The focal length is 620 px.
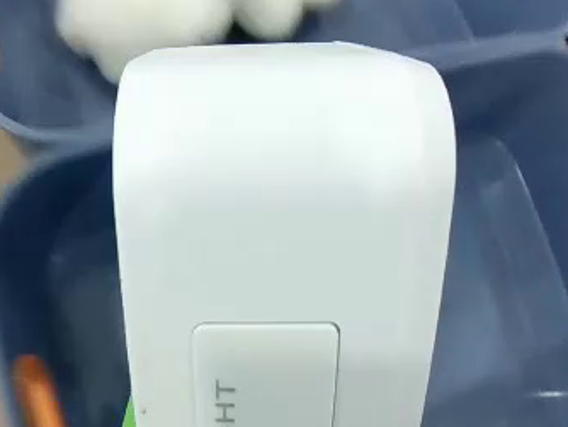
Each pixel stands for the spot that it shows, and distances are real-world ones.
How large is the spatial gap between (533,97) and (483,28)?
0.225 feet

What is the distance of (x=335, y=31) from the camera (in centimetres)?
33.9

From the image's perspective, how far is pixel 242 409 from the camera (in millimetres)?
86

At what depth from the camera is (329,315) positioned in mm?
81

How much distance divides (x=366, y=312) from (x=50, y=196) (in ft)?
0.527

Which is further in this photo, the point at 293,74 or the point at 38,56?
the point at 38,56

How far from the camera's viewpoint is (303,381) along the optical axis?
0.084m

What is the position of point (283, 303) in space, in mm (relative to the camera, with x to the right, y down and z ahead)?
(0, 12, 81)

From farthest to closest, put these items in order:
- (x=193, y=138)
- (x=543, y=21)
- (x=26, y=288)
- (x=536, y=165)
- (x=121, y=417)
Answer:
(x=536, y=165), (x=543, y=21), (x=121, y=417), (x=26, y=288), (x=193, y=138)

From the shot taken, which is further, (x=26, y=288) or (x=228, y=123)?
(x=26, y=288)

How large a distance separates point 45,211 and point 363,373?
0.549 feet

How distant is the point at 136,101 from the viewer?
77 millimetres

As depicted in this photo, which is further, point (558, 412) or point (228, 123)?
point (558, 412)

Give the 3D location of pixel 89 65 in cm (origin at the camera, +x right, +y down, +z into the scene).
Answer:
(-9.9, -7.7, 30.2)

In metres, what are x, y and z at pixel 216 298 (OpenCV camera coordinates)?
(-0.009, 0.011, 0.080)

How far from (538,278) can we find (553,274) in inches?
0.44

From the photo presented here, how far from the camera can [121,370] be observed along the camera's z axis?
0.844 feet

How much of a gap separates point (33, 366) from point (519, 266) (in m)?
0.247

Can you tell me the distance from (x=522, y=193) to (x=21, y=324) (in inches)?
10.40

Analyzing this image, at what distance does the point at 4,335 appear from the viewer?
0.177 metres

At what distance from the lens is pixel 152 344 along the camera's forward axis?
0.082 metres

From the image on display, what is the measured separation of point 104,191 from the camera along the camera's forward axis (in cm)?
23.5

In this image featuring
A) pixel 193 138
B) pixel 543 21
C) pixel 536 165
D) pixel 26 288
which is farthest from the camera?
pixel 536 165
